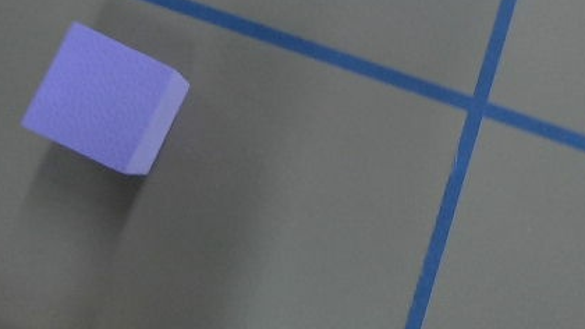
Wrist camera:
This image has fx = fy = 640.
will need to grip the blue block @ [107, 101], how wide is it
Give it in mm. roughly 73 millimetres
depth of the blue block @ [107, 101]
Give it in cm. roughly 33.5 centimetres
